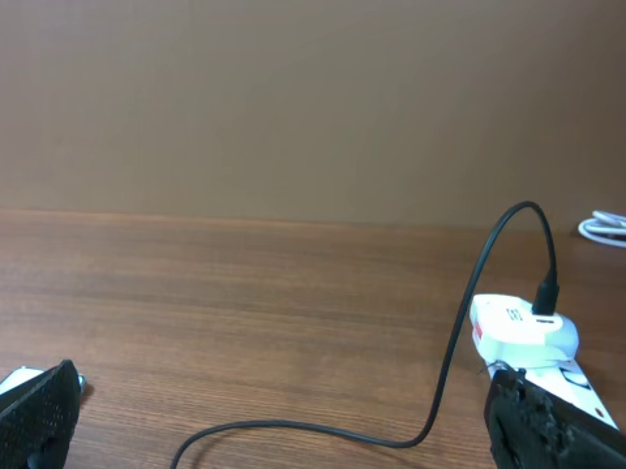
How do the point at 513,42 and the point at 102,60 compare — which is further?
the point at 102,60

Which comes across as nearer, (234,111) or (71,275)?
(71,275)

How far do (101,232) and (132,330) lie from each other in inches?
10.24

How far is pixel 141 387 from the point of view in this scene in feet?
1.108

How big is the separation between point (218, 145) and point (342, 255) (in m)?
0.243

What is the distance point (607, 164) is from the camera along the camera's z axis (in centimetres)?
58.2

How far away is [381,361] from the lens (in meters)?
0.376

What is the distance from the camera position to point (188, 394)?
33.4 centimetres

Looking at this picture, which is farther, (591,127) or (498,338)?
(591,127)

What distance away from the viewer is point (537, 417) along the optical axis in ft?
0.261

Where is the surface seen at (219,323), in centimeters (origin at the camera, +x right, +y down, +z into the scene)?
(-9.4, 8.9, 41.8)

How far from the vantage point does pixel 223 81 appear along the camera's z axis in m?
0.570

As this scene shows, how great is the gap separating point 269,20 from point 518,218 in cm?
44.0

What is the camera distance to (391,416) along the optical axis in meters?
0.322

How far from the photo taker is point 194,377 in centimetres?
35.1

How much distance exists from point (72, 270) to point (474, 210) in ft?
1.800

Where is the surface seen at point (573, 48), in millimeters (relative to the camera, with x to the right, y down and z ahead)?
(311, -223, 526)
